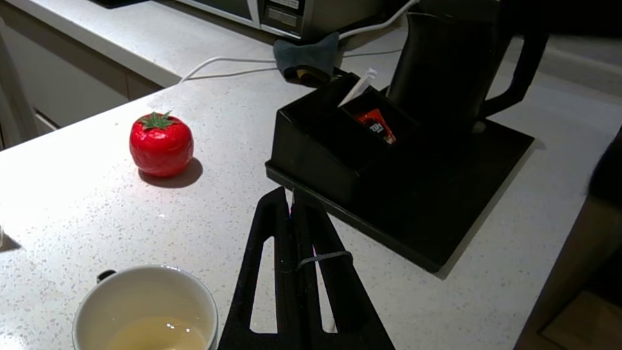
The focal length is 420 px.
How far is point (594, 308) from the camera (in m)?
1.392
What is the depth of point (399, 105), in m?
0.566
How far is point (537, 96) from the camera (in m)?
0.745
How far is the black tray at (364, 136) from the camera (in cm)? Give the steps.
Physical span ≈ 25.9 cm
Endpoints: (300, 98), (484, 207)
Span in pixels = √((484 - 300)² + (207 - 98)²) = 214 px
Distance from the camera = focal length × physical span / span in pixels = 420 × 25.9 / 214 = 50.8 cm
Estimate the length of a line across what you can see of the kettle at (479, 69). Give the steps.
Physical span ≈ 17.7 cm
Endpoints: (403, 49), (530, 83)
Span in pixels = √((530 - 403)² + (83 - 49)²) = 131 px
